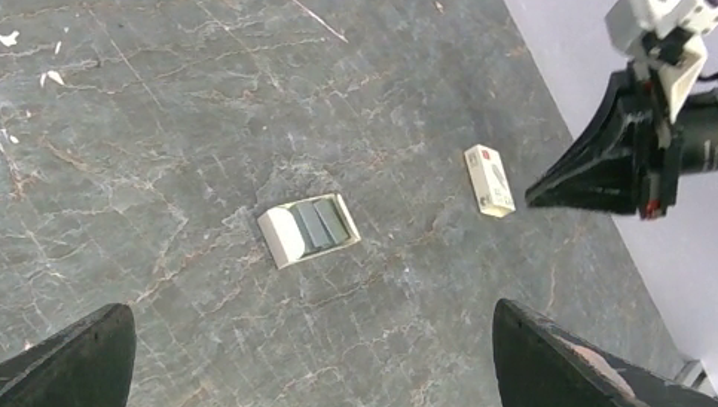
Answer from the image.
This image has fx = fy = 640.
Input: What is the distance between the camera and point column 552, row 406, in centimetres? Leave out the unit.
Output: 11.1
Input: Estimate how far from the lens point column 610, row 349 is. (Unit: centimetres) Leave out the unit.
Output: 58.0
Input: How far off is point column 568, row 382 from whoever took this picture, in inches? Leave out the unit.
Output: 4.1
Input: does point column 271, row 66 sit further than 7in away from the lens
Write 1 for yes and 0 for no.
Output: 1
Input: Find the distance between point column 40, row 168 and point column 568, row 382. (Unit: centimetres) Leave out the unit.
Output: 23.9
